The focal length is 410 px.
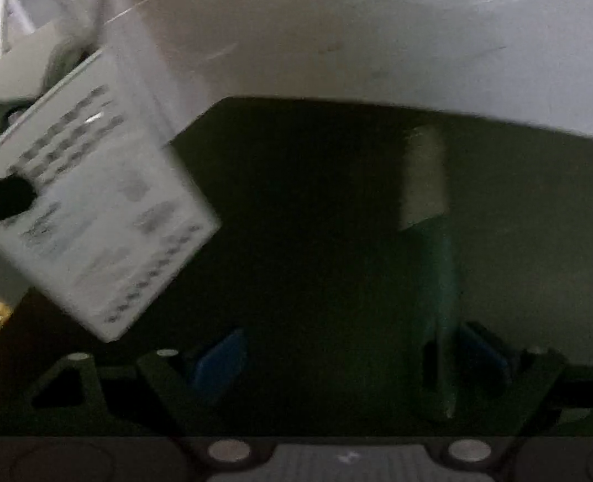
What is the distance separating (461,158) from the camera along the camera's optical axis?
21.0cm

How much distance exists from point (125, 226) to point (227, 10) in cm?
26.3

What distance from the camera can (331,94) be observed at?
34.8 cm

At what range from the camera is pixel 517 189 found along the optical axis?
0.180 metres

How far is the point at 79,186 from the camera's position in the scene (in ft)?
0.572

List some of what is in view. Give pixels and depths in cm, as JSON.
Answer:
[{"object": "green-handled knife", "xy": [434, 269], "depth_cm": 17.3}]

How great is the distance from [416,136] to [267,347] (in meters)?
0.152

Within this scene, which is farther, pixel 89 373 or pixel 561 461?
pixel 89 373

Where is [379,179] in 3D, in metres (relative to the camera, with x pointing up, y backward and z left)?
(0.034, -0.224, -0.046)

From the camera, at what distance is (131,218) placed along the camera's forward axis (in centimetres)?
20.0

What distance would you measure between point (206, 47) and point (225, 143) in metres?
0.173

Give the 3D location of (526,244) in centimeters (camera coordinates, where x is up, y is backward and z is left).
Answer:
(-0.2, -16.0, -10.0)

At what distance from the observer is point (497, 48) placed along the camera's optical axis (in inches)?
8.39

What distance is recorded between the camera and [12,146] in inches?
5.71

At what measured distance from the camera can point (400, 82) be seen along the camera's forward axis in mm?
288

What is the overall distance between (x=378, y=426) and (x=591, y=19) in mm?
227

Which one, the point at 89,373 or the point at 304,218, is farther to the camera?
the point at 304,218

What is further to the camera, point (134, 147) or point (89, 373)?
point (134, 147)
